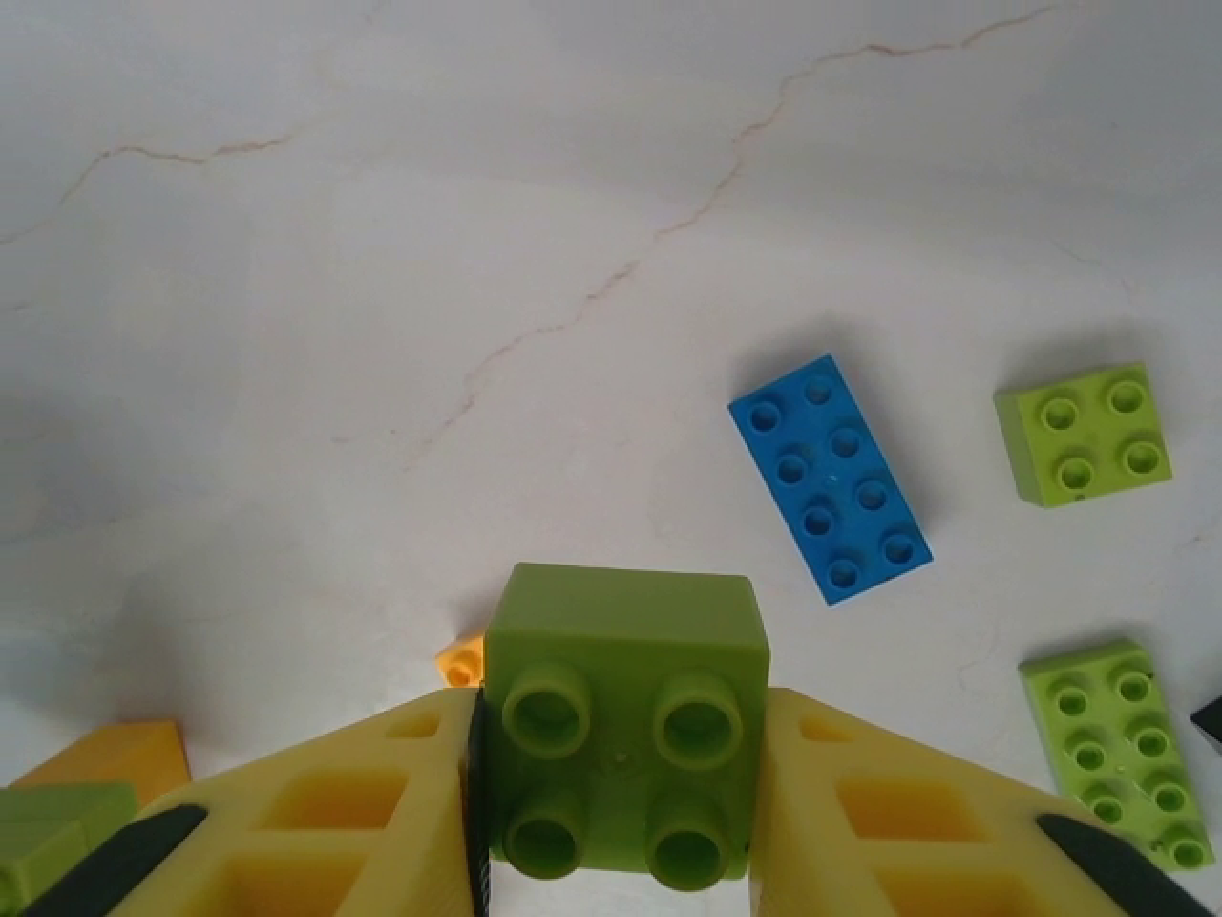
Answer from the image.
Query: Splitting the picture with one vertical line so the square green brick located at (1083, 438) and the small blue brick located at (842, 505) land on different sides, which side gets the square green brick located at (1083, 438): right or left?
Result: Right
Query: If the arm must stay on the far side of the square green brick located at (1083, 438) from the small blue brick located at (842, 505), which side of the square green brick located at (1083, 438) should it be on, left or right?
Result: Right
